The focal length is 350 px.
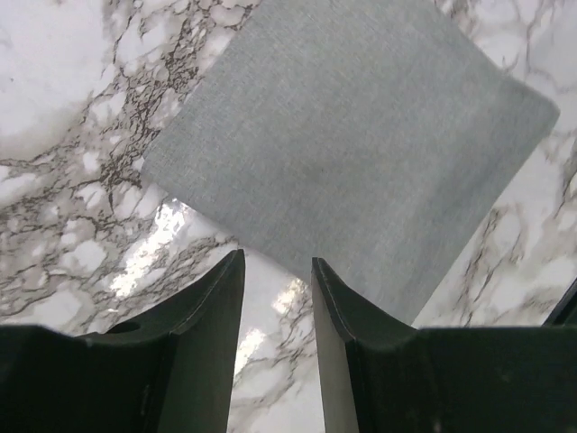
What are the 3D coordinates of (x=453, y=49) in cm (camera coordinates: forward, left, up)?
(30.0, -13.9, 14.7)

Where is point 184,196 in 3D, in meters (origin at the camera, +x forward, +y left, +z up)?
(0.267, 0.081, 0.019)

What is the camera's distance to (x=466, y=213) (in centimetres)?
31.2

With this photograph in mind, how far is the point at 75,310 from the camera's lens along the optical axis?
258 millimetres

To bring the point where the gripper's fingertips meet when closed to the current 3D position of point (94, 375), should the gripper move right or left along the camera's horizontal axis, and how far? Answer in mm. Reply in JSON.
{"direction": "left", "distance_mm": 18}

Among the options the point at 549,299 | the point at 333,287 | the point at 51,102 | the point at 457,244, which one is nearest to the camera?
the point at 333,287

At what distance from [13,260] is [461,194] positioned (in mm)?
356

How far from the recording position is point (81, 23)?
9.70 inches

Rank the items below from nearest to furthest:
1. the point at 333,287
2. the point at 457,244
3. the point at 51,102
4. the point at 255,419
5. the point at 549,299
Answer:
the point at 333,287 < the point at 51,102 < the point at 255,419 < the point at 457,244 < the point at 549,299

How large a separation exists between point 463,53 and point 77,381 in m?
0.354

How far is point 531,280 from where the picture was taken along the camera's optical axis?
332 mm

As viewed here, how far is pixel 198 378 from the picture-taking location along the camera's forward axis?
7.8 centimetres

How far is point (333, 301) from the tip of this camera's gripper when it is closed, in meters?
0.059

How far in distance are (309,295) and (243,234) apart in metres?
0.074

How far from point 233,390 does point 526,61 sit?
1.255ft

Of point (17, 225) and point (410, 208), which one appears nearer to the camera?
point (17, 225)

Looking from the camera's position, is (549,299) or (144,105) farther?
(549,299)

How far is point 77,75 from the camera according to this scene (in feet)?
0.814

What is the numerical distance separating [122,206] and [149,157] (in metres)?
0.041

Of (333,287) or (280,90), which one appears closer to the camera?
(333,287)

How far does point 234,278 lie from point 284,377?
20.3 centimetres

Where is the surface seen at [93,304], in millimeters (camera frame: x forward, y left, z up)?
(260, 147, -62)

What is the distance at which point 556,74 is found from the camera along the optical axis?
322 millimetres

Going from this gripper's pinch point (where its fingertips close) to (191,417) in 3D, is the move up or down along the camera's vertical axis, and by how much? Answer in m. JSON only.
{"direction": "down", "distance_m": 0.023}

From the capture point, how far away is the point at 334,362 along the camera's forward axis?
6.7 centimetres

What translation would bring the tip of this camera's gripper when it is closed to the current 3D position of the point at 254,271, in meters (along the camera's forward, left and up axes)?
(0.132, 0.022, -0.022)

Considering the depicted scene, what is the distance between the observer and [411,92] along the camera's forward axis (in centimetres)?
29.6
